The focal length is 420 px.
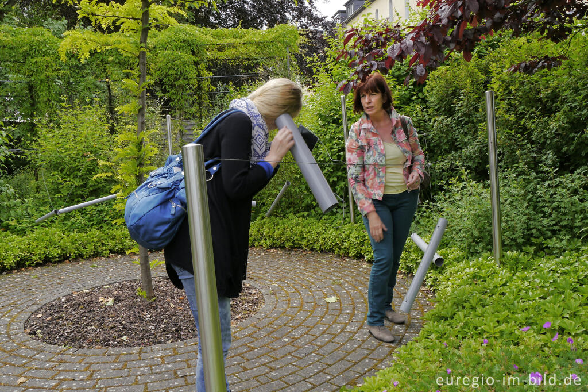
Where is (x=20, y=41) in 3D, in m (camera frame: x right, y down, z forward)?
(-6.66, -3.77, 10.28)

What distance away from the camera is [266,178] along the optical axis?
182cm

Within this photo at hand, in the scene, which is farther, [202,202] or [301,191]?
[301,191]

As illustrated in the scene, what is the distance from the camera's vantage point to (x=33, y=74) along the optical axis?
10.4 metres

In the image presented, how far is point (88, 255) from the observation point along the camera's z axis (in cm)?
678

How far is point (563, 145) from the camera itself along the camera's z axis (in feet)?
15.6

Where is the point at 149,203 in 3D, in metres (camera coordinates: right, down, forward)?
(-0.65, 0.03, 1.90)

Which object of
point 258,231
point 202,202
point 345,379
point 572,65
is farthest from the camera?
point 258,231

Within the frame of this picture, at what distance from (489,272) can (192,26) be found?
1161cm

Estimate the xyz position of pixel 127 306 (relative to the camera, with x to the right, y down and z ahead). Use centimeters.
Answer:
(-162, 107, 409)

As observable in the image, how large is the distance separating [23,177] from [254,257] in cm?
636

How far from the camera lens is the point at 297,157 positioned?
5.95 ft

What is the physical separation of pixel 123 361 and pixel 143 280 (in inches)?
49.1

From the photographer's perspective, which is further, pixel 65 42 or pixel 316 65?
pixel 316 65

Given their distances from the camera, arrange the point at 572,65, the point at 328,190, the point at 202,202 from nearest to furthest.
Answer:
the point at 202,202 → the point at 328,190 → the point at 572,65

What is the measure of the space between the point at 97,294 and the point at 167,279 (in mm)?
758

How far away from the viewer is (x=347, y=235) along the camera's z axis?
233 inches

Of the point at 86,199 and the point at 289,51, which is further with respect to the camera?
the point at 289,51

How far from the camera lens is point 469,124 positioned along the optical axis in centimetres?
582

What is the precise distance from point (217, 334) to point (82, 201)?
7610mm

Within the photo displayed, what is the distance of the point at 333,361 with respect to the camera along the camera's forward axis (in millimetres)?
2914

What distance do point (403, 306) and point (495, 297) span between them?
606mm

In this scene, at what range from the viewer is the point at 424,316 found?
3.24 metres
